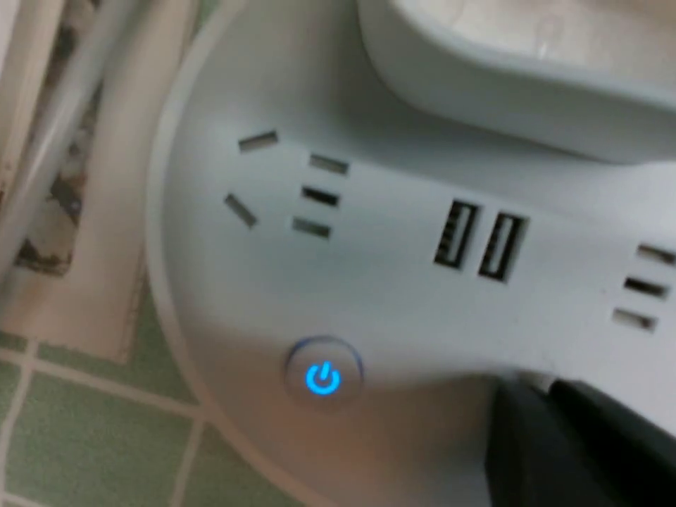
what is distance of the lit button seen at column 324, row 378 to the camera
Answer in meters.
0.127
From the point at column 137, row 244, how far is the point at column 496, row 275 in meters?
0.084
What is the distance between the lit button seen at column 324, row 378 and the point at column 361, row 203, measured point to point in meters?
0.036
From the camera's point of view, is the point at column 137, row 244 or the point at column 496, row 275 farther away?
point at column 137, row 244
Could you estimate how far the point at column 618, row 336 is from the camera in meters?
0.125
